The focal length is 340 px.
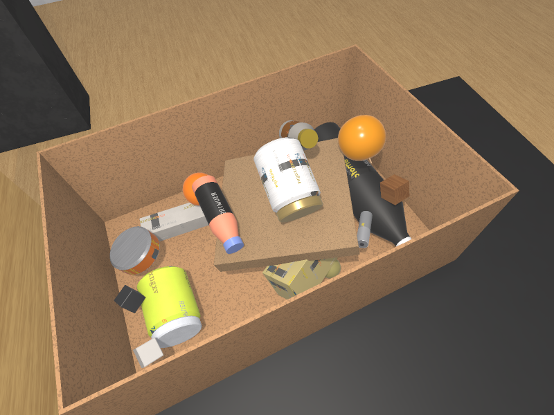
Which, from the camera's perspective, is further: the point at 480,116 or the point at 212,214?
the point at 480,116

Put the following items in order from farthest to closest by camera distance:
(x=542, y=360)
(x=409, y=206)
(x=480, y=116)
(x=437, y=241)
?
(x=480, y=116) > (x=409, y=206) > (x=542, y=360) > (x=437, y=241)

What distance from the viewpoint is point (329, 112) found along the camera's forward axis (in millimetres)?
769

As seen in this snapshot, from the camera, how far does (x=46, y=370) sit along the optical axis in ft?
2.166

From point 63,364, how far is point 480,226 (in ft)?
1.904

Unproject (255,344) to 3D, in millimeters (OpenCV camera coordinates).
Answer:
(-30, 189, 463)

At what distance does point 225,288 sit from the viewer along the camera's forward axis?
62.5 cm

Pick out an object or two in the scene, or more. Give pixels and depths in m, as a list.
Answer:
- cube [129, 299]: 0.524 m
- jar [169, 306]: 0.526 m
- can [134, 250]: 0.596 m

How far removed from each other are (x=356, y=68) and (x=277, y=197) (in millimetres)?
365

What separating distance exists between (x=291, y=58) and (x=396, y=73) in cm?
62.7

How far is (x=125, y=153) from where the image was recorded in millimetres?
613

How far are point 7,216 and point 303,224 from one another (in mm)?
614

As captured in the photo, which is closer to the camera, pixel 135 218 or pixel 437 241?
pixel 437 241

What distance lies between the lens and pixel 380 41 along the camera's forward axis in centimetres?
210.0

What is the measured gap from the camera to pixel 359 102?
0.719 metres

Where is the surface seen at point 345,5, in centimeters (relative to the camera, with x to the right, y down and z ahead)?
(48.4, -142.4, 236.8)

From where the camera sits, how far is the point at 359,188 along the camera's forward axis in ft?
2.082

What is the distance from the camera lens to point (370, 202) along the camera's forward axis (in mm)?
616
